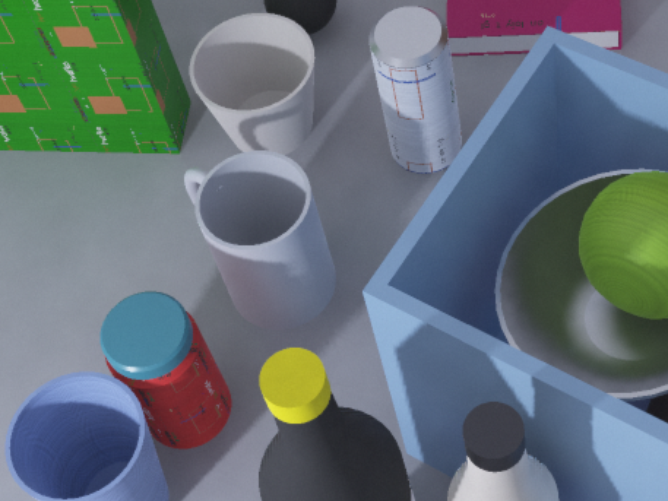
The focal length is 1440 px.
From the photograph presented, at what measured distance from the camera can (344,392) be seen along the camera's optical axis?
97.2 centimetres

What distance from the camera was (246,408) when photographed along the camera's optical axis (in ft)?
3.21

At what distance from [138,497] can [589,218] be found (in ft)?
1.07

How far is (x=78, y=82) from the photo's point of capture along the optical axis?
1030 mm

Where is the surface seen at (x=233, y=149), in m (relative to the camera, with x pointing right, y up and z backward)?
(-0.076, 0.076, -1.090)

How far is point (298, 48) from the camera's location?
1.06 metres

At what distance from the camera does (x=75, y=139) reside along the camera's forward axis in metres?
1.09

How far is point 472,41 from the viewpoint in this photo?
1.09 m

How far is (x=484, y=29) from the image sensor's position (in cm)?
108.4

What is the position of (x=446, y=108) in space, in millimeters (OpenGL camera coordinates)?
(78, 98, -994)

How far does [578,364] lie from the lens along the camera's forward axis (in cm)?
81.4

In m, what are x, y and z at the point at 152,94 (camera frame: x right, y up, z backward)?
(-0.129, 0.112, -1.031)

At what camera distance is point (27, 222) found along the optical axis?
1.08 metres
